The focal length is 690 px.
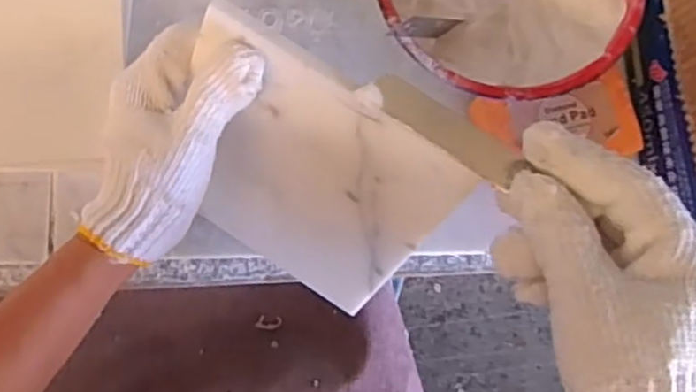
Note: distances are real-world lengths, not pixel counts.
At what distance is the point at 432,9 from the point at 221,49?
0.17 meters

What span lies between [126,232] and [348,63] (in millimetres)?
199

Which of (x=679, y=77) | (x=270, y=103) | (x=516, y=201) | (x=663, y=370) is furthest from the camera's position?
(x=679, y=77)

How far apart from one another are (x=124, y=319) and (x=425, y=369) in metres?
0.79

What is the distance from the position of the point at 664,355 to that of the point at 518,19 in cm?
24.8

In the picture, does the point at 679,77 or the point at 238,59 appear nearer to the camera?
the point at 238,59

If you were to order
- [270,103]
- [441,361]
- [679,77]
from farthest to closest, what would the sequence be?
1. [441,361]
2. [679,77]
3. [270,103]

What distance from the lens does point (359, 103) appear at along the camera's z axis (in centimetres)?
32.4

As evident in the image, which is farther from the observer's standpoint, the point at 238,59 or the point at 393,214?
the point at 393,214

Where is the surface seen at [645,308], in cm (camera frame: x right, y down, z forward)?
(11.3, 4.3, 28.1)

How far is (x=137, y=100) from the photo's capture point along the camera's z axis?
33.6 cm

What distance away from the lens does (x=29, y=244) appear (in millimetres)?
425

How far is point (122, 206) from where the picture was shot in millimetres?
342

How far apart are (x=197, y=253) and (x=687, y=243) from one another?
0.910 feet

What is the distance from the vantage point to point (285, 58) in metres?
0.32

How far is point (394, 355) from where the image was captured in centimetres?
54.8

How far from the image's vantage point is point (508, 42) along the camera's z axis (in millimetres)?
454

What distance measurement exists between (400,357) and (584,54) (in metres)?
0.26

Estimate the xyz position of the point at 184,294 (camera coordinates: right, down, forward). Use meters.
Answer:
(-0.136, 0.081, 0.563)

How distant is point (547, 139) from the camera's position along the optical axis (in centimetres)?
30.8

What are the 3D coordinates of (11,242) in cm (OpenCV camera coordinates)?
(-21.7, 3.1, 42.4)

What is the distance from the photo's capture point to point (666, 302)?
281 millimetres

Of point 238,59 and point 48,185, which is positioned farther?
point 48,185
